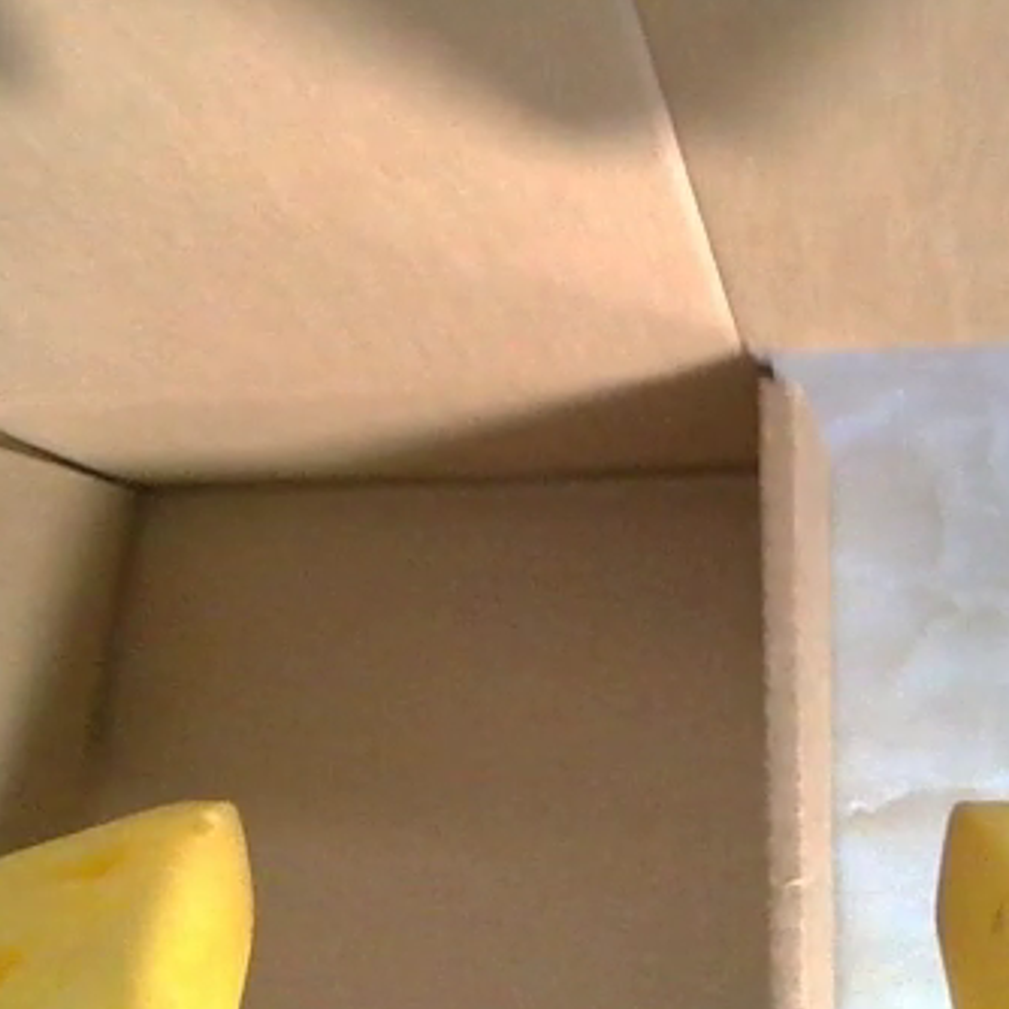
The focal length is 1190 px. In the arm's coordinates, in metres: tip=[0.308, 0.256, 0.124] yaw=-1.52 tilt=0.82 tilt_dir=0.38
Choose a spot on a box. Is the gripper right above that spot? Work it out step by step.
Box: at (342, 101)
Going straight down, the gripper lands at: (819, 826)
Gap right in the picture ≈ -0.029 m
Gap up in the picture ≈ 0.078 m
Picture right, in the arm's axes = (cos(yaw), sin(yaw)) = (cos(-1.52), sin(-1.52)) = (0.051, -0.999)
Picture up, in the arm's axes = (-sin(yaw), cos(yaw)) = (0.999, 0.051)
Move = gap right × picture right + gap up × picture up = -0.029 × (0.051, -0.999) + 0.078 × (0.999, 0.051) = (0.076, 0.033) m
Target = tip + move = (0.308, 0.256) + (0.076, 0.033) = (0.384, 0.289) m
Length of the move = √(0.076² + 0.033²) = 0.083 m
Lined up (within 0.02 m)? 0.083 ≥ 0.02, so no
